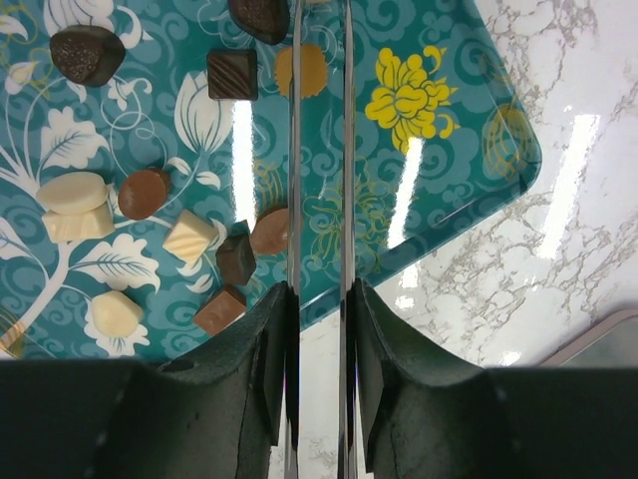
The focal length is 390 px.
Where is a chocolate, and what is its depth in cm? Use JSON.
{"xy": [87, 52], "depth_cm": 20.0}
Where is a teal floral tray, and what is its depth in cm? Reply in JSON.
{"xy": [449, 152], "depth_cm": 24.4}
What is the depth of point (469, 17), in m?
0.205
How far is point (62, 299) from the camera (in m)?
0.277
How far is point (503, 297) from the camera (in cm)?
29.5
